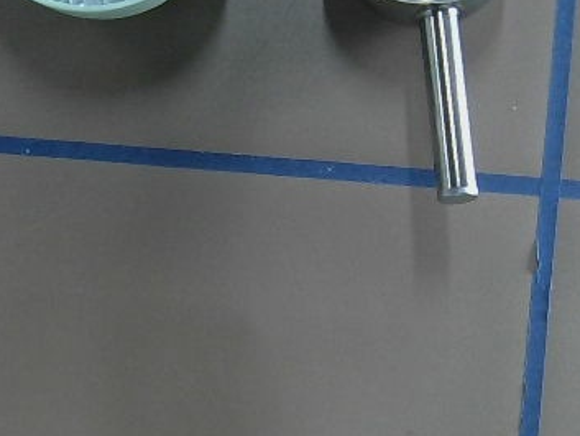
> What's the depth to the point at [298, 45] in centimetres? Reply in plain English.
The z-distance from the camera to the point at [298, 45] is 42.8 cm.
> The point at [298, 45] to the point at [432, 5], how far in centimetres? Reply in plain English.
The straight-line distance between the point at [298, 45] and the point at [432, 5] is 8.1 cm.
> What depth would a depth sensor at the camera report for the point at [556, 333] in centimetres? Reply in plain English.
The estimated depth of the point at [556, 333] from the camera is 40.9 cm.
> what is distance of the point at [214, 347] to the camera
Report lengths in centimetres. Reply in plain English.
The point at [214, 347] sits 41.1 cm from the camera.
